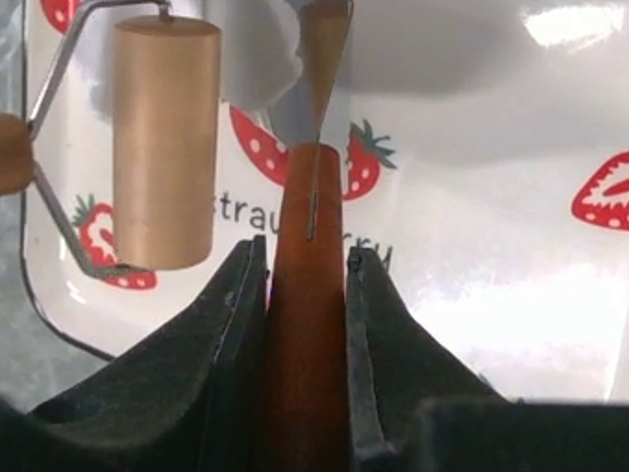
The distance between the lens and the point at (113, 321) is 46.3cm.
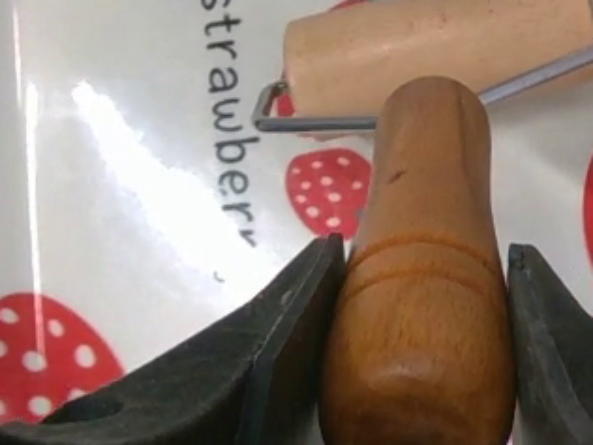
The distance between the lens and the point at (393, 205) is 14.0cm.
